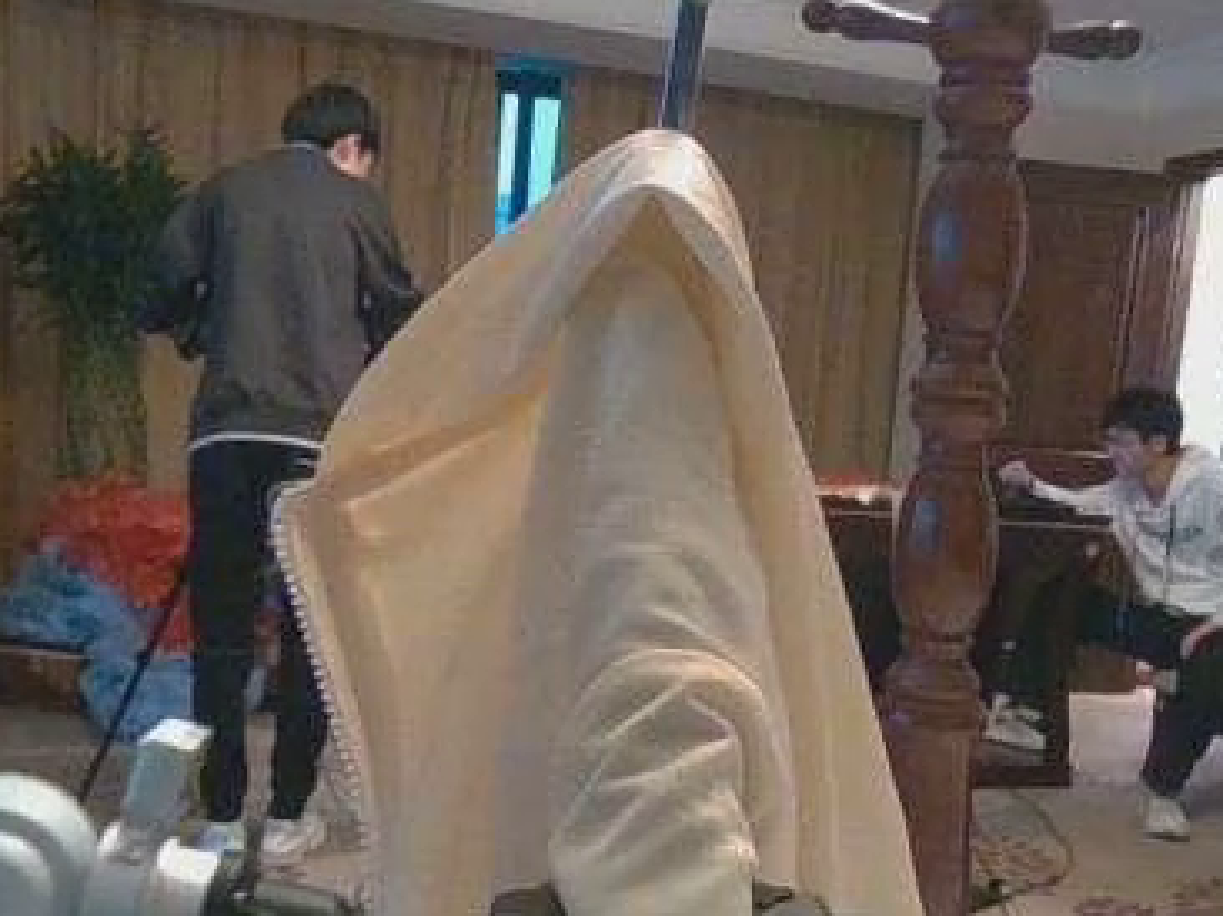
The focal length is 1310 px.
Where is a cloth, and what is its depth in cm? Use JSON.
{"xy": [1207, 549], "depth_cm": 367.5}
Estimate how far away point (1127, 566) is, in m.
3.94
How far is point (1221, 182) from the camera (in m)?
4.92
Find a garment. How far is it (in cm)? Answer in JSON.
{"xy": [285, 255], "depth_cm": 266.5}
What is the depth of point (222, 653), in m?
2.72
